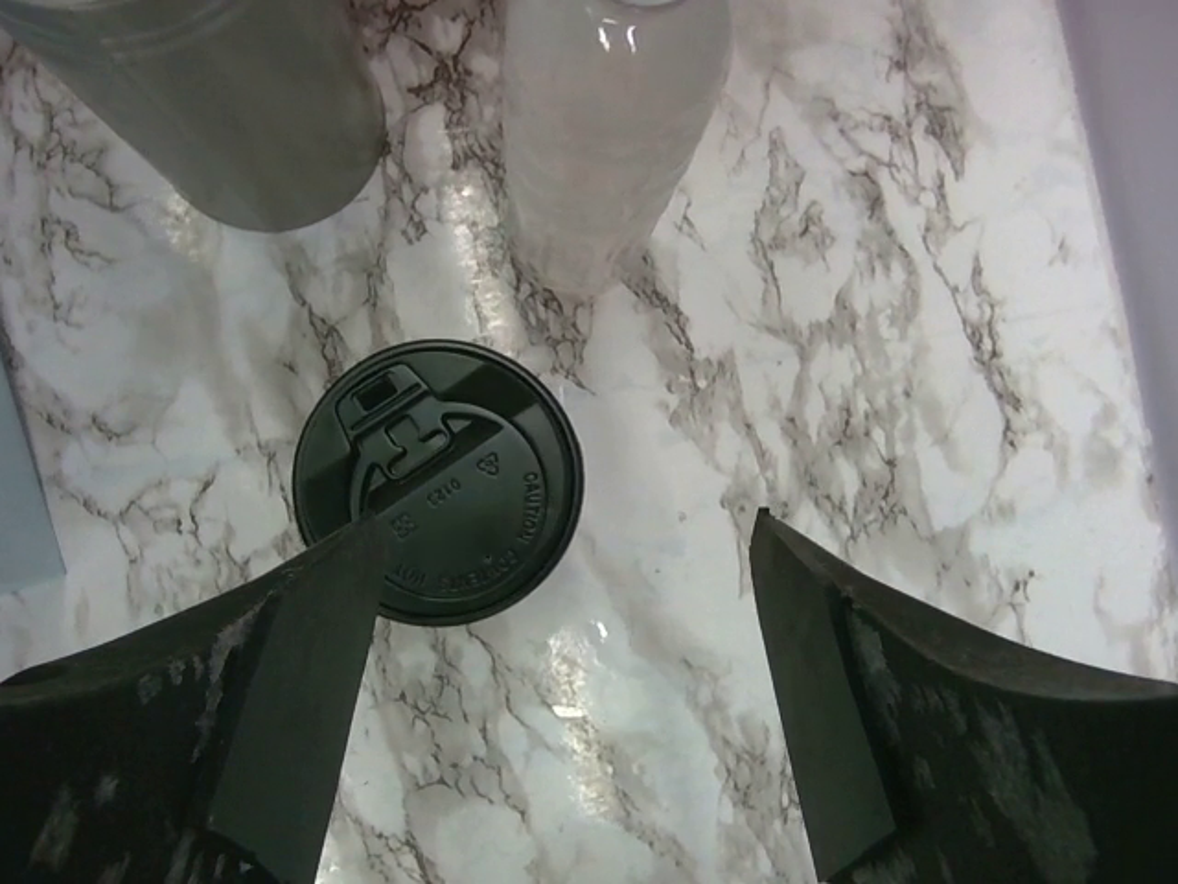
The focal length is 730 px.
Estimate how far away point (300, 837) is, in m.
0.108
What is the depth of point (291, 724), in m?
0.106
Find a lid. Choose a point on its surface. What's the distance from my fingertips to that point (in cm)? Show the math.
Where the fingertips would meet: pixel (564, 541), depth ≈ 14.9 cm
Lid: pixel (438, 437), depth ≈ 22.0 cm
Forward = object depth - fingertip depth = 22.0 - 14.9 = 7.1 cm
Right of the fingertips ≈ -4.1 cm
Down from the fingertips ≈ -2.2 cm
Total distance = sqrt(forward^2 + right^2 + down^2) = sqrt(7.1^2 + (-4.1)^2 + (-2.2)^2) = 8.5 cm
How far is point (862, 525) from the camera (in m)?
0.355
